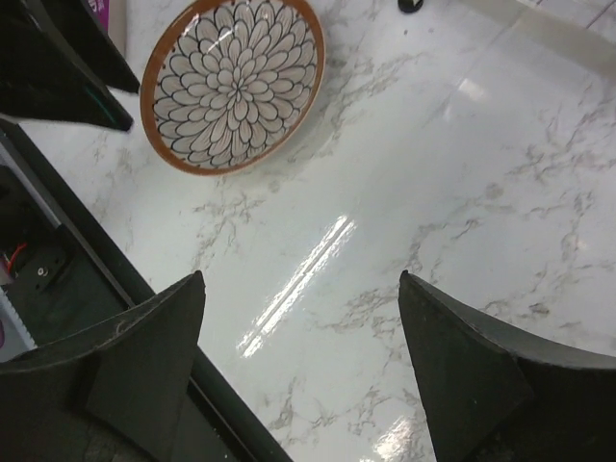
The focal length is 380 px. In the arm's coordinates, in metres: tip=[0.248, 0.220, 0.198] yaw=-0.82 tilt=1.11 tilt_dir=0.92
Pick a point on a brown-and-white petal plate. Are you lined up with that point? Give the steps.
Brown-and-white petal plate: at (234, 71)
Spot straight below the gripper: (374, 300)
Offset right in the picture ≈ -0.135 m
Offset up in the picture ≈ 0.245 m
Picture right, in the arm's axes = (cos(yaw), sin(yaw)) = (cos(-0.82), sin(-0.82)) = (0.682, -0.731)
Picture up, in the arm's axes = (-sin(yaw), cos(yaw)) = (0.731, 0.682)
Move = offset right × picture right + offset up × picture up = -0.135 × (0.682, -0.731) + 0.245 × (0.731, 0.682) = (0.087, 0.266) m
New position = tip + move = (0.248, 0.220) + (0.087, 0.266) = (0.335, 0.486) m
Length of the move = √(0.087² + 0.266²) = 0.280 m
Lined up (within 0.02 m)? 0.280 ≥ 0.02, so no
